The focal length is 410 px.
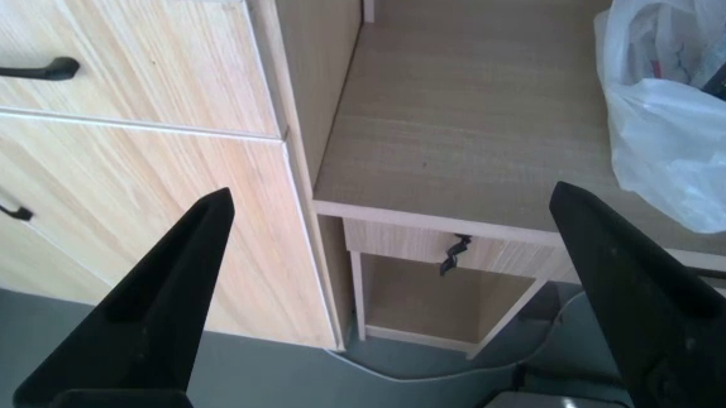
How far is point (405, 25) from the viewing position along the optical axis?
0.616 m

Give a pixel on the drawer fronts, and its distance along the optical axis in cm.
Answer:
(111,96), 33.9 cm

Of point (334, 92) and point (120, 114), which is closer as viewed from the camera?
point (120, 114)

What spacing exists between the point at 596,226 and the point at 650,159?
36.5 centimetres

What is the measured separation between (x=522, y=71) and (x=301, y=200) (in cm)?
34.2

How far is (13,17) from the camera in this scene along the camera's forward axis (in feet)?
0.942

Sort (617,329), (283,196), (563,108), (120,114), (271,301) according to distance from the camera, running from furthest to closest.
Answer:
1. (271,301)
2. (563,108)
3. (283,196)
4. (120,114)
5. (617,329)

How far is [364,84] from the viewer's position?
1.802 ft

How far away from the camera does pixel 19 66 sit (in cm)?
32.6

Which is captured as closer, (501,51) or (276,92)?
(276,92)

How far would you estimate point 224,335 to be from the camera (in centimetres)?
104.9

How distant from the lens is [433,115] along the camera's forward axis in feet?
1.697

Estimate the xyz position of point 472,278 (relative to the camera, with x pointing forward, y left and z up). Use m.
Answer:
(1.006, -0.256, -0.179)

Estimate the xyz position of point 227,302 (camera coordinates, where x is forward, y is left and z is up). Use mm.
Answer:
(763, 252, -182)

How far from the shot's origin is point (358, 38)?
598mm

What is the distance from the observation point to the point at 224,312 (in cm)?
81.5

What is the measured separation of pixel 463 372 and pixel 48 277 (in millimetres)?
928

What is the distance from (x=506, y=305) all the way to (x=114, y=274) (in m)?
0.687
